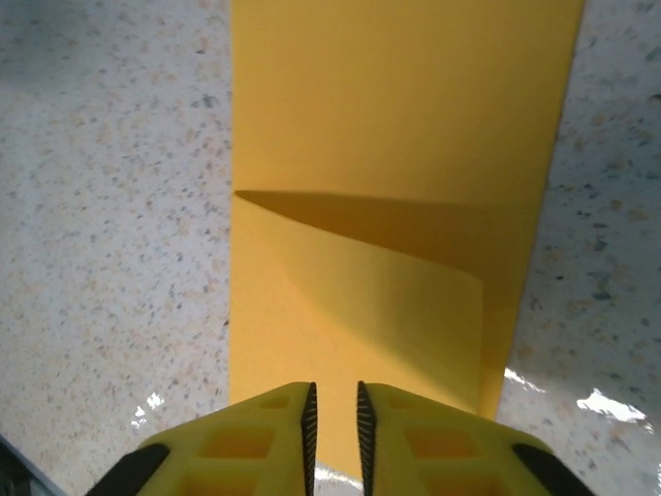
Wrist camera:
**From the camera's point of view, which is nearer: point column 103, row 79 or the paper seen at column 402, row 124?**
The paper seen at column 402, row 124, I think.

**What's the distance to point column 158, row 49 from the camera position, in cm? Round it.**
It's about 14 centimeters away.

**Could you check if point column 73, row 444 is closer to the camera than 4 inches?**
No

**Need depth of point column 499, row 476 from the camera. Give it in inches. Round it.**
I'd say 2 inches.

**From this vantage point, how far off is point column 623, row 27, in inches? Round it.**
Its depth is about 3 inches.

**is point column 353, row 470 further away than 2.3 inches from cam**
Yes

